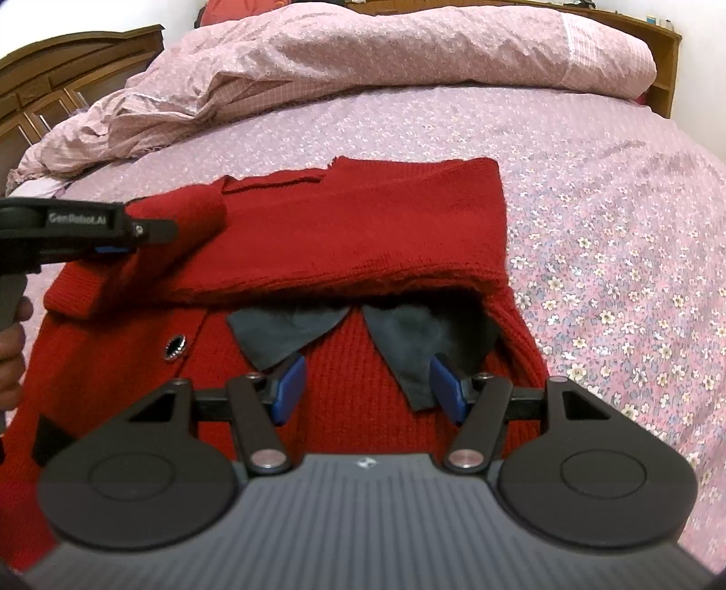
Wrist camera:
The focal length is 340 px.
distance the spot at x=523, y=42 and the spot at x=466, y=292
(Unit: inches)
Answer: about 25.4 inches
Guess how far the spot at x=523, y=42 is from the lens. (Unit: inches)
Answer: about 20.0 inches
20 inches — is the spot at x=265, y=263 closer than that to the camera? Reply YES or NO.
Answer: YES
